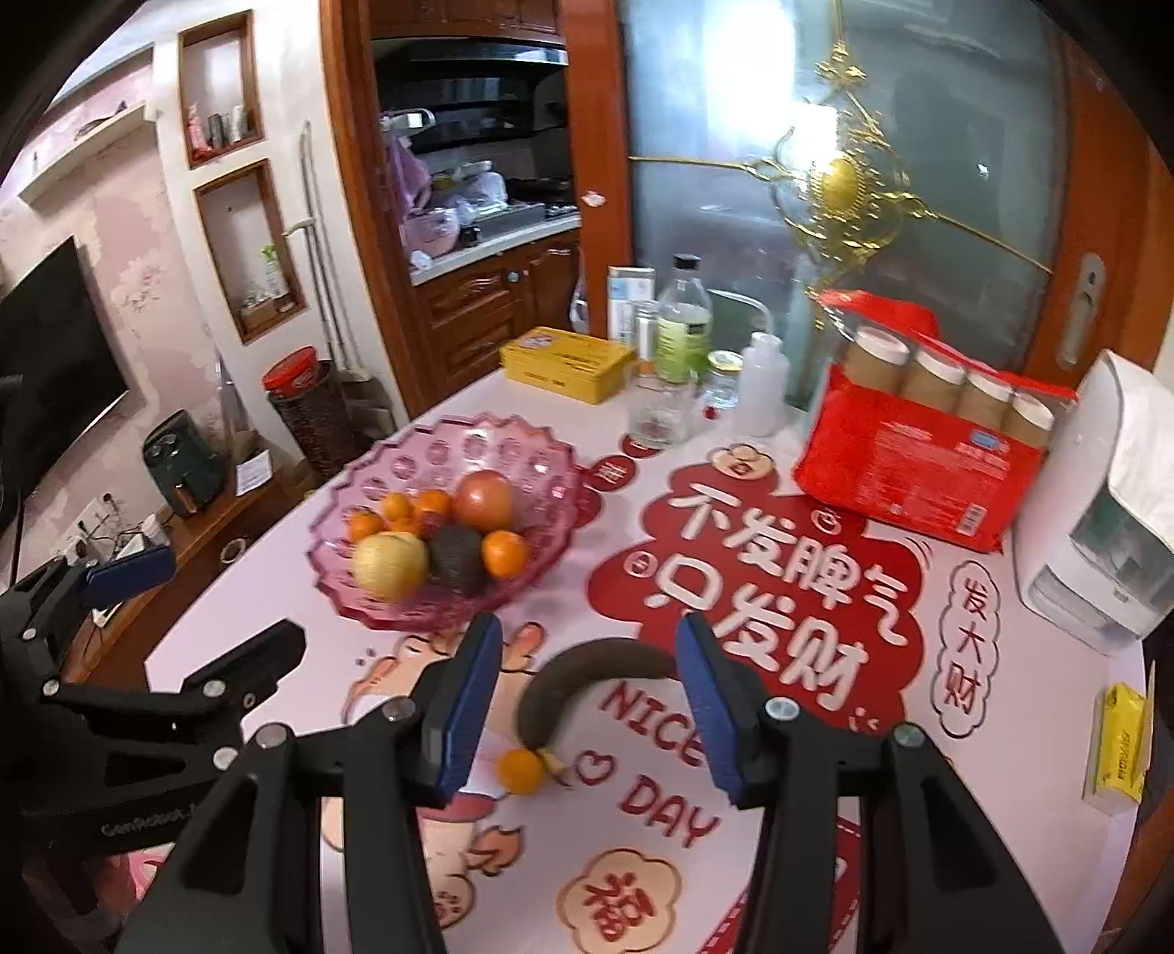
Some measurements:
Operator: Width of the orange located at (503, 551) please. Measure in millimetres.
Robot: 39 millimetres
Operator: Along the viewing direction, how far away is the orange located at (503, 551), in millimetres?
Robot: 360 millimetres
